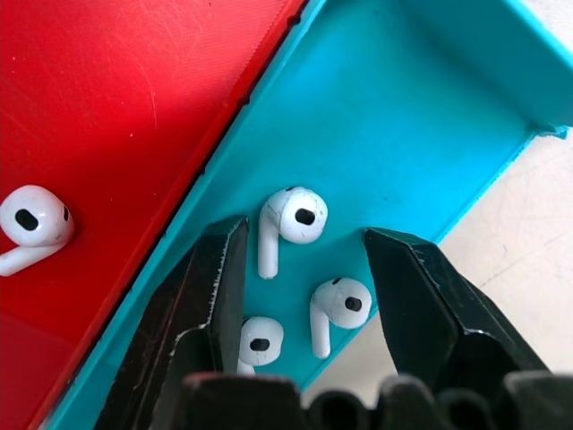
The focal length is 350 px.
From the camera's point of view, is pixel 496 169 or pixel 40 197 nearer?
pixel 40 197

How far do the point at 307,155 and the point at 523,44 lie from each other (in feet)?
0.182

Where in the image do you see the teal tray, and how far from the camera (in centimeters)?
[421, 117], 10.2 centimeters

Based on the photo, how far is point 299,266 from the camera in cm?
11.2

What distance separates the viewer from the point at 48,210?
86mm

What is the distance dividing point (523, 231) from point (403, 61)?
0.074 metres

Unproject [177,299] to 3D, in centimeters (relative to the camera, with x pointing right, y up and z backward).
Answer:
(-1.9, -1.6, -6.4)

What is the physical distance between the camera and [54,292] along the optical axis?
101 millimetres

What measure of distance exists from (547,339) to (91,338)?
0.531ft

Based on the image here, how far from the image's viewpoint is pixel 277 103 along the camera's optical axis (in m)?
0.094

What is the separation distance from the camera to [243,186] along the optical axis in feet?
0.330

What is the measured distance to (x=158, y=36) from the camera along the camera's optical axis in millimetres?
87

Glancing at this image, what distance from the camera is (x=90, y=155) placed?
0.094 m

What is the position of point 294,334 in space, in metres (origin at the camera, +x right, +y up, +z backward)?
(0.004, -0.041, -0.119)

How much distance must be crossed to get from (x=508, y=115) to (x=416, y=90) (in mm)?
30

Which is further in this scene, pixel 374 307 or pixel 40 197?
pixel 374 307

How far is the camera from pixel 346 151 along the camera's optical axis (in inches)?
4.08
